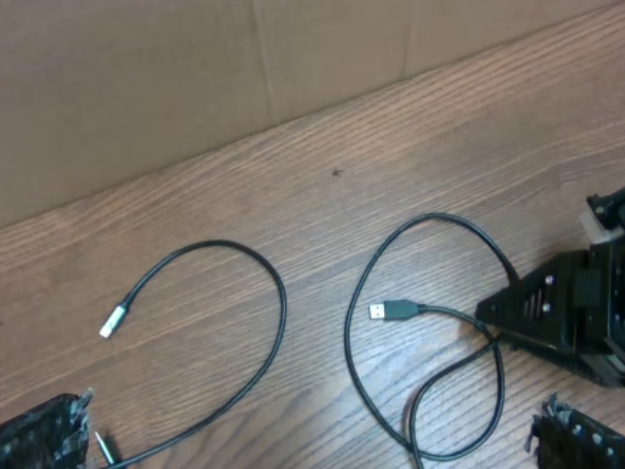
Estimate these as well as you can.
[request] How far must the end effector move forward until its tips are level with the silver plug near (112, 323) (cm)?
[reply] Approximately 27.4 centimetres.
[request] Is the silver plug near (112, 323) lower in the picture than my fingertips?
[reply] No.
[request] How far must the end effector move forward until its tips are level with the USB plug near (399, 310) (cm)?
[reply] Approximately 27.5 centimetres.
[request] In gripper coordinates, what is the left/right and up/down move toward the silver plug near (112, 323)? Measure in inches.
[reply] Left by 7.2 inches, down by 6.3 inches.
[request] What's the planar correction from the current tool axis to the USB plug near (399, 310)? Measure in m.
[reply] Right by 0.070 metres, down by 0.147 metres.
